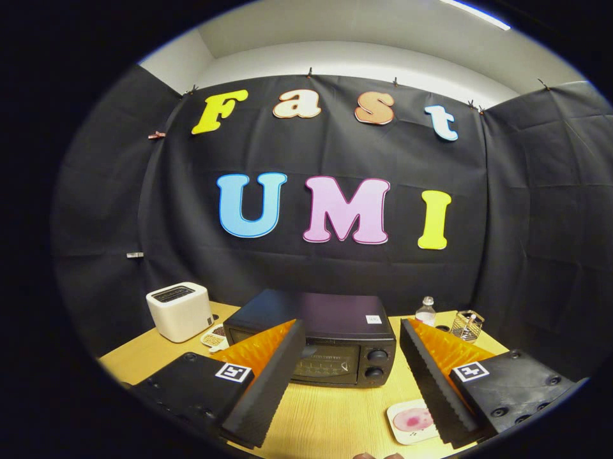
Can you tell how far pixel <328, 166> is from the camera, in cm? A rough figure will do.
It's roughly 87 centimetres from the lens.
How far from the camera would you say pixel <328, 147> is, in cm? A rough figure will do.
87 centimetres, roughly.
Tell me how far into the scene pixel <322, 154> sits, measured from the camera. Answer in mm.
Roughly 870 millimetres.
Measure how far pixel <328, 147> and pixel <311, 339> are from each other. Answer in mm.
About 847 millimetres.
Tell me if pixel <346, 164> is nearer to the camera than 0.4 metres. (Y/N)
N
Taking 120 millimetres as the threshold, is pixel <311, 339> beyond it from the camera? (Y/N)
Y
